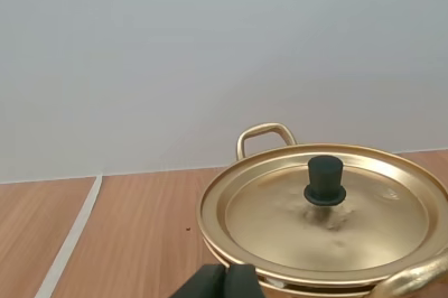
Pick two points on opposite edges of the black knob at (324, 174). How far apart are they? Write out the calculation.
True size ≈ 3.3 cm
Opposite edges: (324, 155), (324, 206)
Apparent size = 206 − 155 = 51 px
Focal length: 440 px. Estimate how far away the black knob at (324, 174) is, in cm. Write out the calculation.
Distance from the camera = focal length × true size / apparent size = 440 × 3.3 / 51 = 28.5 cm
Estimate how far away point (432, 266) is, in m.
0.202
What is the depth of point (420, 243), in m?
0.254
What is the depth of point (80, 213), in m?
0.425
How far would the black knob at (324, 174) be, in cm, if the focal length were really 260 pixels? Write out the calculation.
Distance from the camera = focal length × true size / apparent size = 260 × 3.3 / 51 = 16.8 cm
